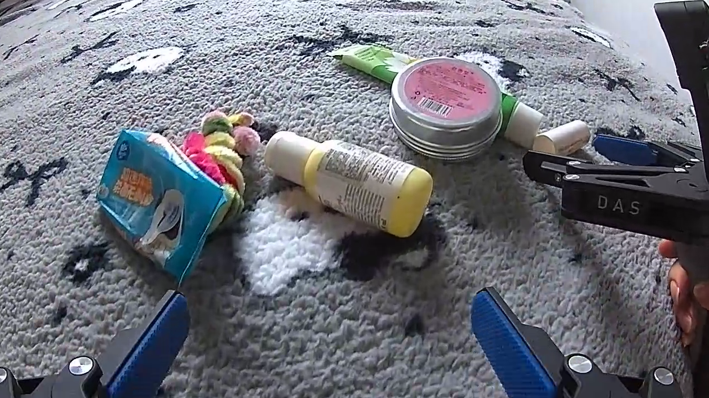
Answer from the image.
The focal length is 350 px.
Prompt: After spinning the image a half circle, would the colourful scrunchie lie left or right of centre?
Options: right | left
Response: right

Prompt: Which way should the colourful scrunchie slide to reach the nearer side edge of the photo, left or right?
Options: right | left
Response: left

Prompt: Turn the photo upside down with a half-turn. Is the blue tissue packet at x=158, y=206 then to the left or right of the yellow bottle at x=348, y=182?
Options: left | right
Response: right

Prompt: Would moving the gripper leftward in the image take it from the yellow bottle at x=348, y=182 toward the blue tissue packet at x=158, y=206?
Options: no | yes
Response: yes

